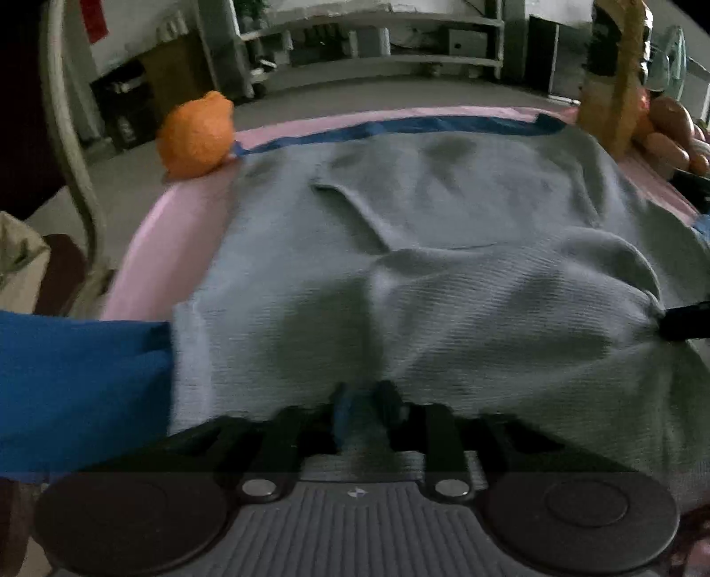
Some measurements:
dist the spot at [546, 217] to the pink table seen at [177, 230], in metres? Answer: 0.333 m.
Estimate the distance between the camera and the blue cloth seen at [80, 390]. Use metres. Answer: 0.141 m.
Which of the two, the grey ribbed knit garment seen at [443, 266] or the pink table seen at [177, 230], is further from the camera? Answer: The pink table.
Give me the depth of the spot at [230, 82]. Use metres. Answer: 1.604 m.
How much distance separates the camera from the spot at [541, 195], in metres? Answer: 0.252 m.
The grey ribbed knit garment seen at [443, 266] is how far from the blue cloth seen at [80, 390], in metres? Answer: 0.225 m.
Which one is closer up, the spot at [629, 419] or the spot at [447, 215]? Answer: The spot at [629, 419].
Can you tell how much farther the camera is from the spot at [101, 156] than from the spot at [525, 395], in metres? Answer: 1.659 m.
